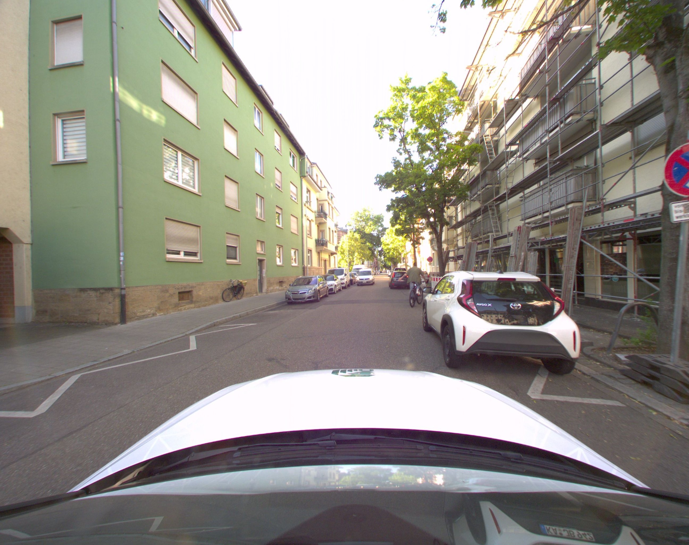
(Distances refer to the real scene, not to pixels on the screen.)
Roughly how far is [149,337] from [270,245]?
1227cm

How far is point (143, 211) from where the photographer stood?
8.82 meters

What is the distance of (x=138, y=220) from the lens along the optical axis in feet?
28.3

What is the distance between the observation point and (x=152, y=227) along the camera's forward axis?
915 cm

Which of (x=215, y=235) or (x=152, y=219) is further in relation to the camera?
(x=215, y=235)

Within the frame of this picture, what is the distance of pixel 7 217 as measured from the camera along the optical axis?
25.2 feet

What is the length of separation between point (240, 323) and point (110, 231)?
4.77m

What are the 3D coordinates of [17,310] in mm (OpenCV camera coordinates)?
(-10454, 1219, 8130)

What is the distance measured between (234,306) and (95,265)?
478 cm

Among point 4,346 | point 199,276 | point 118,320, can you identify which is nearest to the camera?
point 4,346

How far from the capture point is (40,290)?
8.21 meters

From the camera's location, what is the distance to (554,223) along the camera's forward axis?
1020 centimetres

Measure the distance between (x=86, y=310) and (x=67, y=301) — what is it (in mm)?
694

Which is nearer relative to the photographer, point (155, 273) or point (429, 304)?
point (429, 304)

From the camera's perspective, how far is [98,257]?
7.96 meters

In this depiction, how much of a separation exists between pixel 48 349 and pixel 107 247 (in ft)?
11.4

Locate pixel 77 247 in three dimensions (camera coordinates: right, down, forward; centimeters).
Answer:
(-848, -73, 805)

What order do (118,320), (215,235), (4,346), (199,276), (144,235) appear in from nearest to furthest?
(4,346) → (118,320) → (144,235) → (199,276) → (215,235)

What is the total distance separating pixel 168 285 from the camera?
9.75m

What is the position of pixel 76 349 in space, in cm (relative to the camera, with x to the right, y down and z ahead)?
(-597, 169, 563)

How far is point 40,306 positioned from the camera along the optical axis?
8.24m

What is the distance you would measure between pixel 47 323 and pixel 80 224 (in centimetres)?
325
